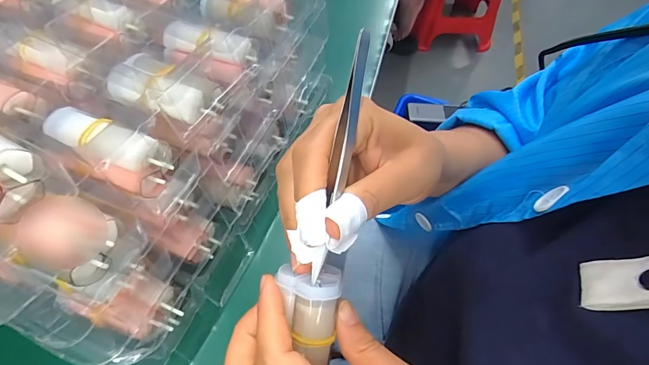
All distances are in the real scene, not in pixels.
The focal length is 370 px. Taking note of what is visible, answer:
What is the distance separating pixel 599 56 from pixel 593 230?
0.453ft

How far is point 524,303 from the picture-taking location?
19.9 centimetres

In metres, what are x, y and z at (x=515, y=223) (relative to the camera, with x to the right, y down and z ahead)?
(0.115, 0.025, 0.220)

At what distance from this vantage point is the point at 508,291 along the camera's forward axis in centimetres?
20.7

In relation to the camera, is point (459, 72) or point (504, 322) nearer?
point (504, 322)

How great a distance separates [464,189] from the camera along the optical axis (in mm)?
261

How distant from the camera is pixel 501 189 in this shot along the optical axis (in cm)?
24.1

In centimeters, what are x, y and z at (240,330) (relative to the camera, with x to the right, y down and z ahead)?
(-4.3, 7.5, 18.5)

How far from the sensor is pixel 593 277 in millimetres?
179

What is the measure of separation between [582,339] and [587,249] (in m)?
0.043

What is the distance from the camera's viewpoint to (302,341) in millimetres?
179

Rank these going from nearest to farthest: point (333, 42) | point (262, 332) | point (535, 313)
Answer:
point (262, 332), point (535, 313), point (333, 42)

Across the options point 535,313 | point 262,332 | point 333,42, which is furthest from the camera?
point 333,42

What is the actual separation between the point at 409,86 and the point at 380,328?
1351 mm

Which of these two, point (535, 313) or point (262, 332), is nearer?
point (262, 332)

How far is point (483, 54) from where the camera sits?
1593 mm

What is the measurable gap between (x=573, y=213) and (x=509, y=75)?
5.432 ft

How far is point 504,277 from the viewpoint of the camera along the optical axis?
21.1 cm

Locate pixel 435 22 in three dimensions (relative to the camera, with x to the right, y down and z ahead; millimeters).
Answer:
(454, -652, 1494)

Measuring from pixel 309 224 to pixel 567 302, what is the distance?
136mm

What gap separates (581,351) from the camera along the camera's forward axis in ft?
0.563

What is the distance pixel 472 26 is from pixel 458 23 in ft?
0.198

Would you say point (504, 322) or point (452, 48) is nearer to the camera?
point (504, 322)
